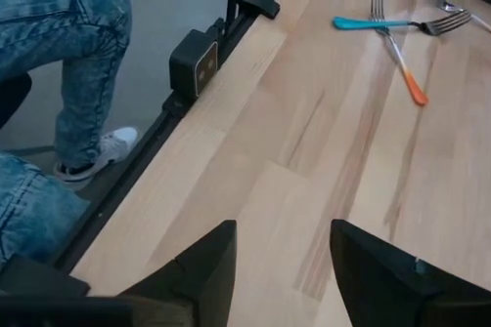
**Question:** displacement to the light blue handle near (344, 23), fingertip origin, gripper axes
Measure in centimetres. Answer in a sentence.
**Answer:** The fingertips will meet the light blue handle near (344, 23) after a gripper-frame move of 10.9 cm right, 9.9 cm up and 36.9 cm forward.

**Question:** Which way, and how far, should the hand shift sideways to be centered on the orange plastic handle near (419, 96) in centimetres? Answer in a sentence.
**Answer:** Measured left/right from the fingertips, the orange plastic handle near (419, 96) sits 19.2 cm right.

**Question:** How much farther forward along the tool axis is the orange plastic handle near (419, 96) than the fingertips in centimetres? Answer in a sentence.
**Answer:** The fingertips would draw level with the orange plastic handle near (419, 96) after a forward move of 30.5 cm.

**Question:** camera view, up or down, to get the fingers pointed at the orange plastic handle near (419, 96)
Answer in a sentence.
**Answer:** For the jaws to point directly at the orange plastic handle near (419, 96), the camera frame direction is up.

